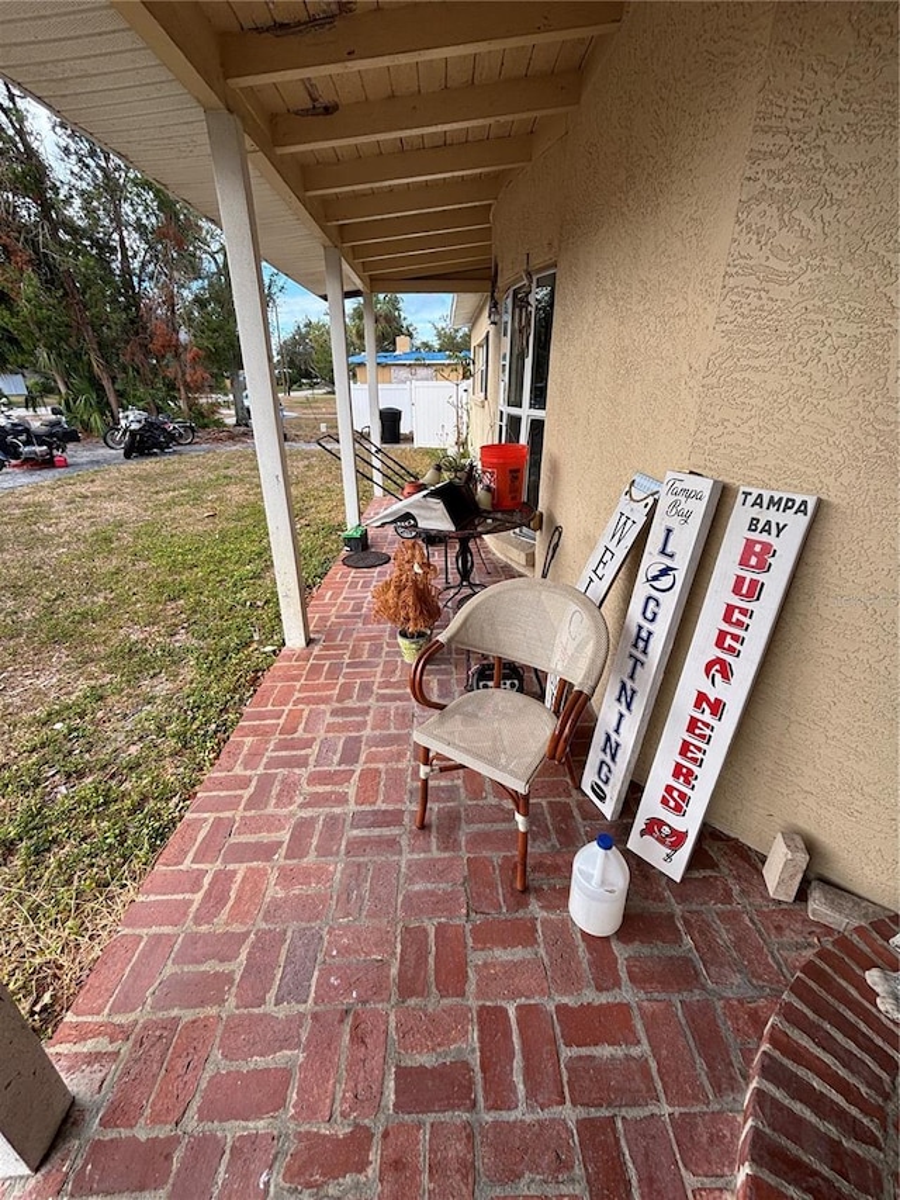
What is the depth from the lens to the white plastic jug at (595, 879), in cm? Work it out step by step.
Edge pixels: (605, 833), (593, 937)
Actual size across the view ≈ 34.1 cm
Size in the image = sqrt((605 - 593)^2 + (937 - 833)^2) = 105 px
Focal length ≈ 490 px
Depth = focal length * actual size / size in the image = 490 * 34.1 / 105 = 159.1 cm
